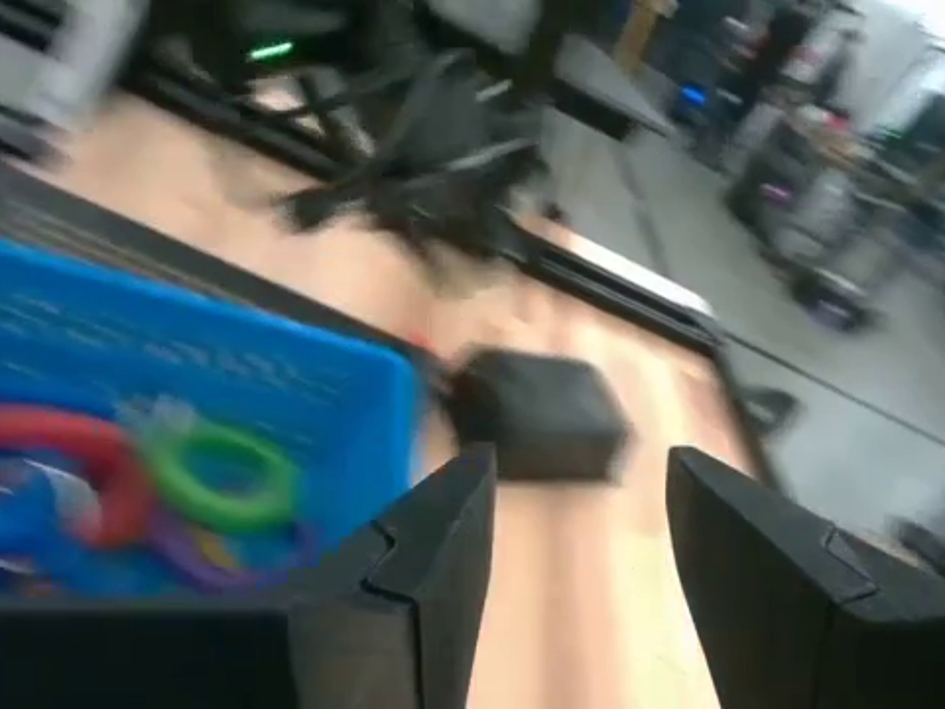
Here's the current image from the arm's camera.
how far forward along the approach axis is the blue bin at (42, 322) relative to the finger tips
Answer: Roughly 8.3 cm.
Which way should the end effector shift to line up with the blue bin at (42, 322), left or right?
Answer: Left.
